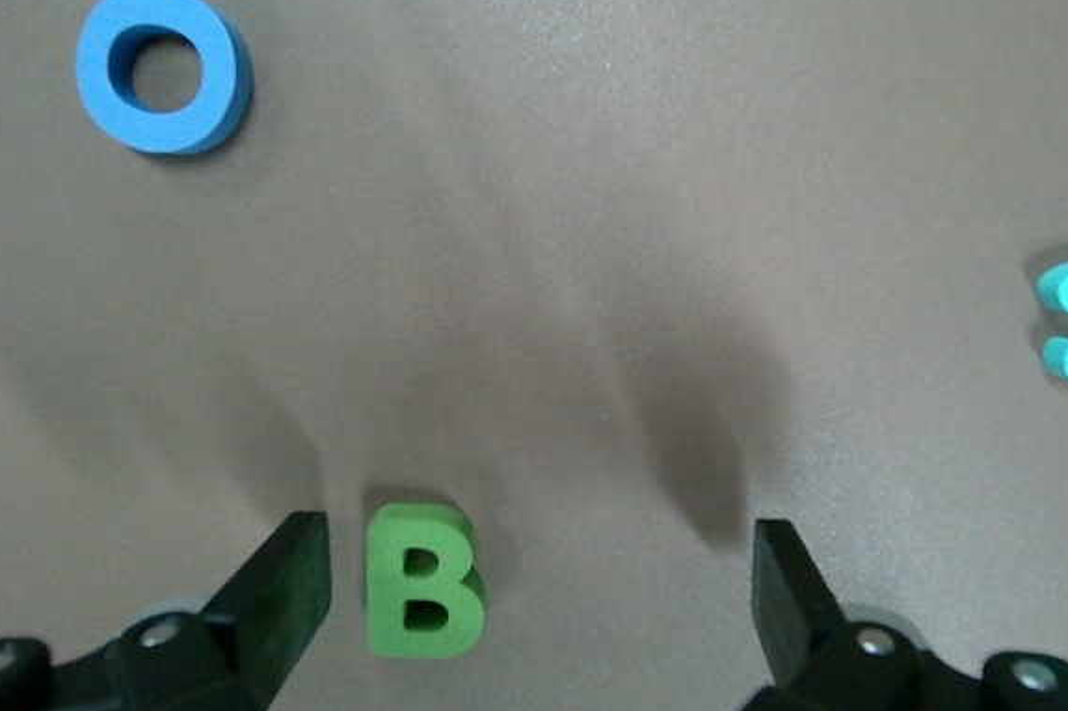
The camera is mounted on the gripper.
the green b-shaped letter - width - 2.3 cm
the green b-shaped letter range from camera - 15.6 cm
